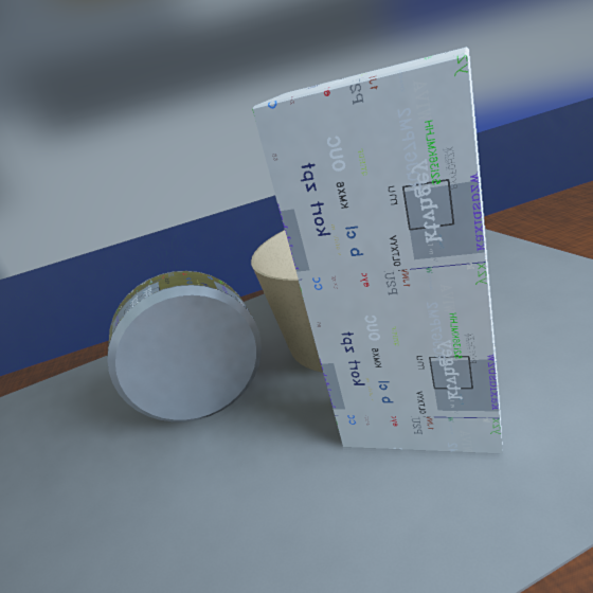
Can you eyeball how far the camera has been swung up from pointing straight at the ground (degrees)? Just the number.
65
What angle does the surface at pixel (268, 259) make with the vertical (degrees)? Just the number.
6
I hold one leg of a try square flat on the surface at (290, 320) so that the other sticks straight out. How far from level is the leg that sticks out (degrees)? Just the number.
7
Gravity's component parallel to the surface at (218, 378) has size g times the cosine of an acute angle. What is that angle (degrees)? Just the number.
0
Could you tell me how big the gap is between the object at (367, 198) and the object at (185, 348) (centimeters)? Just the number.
5.4
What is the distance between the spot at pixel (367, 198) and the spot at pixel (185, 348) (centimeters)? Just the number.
14.2
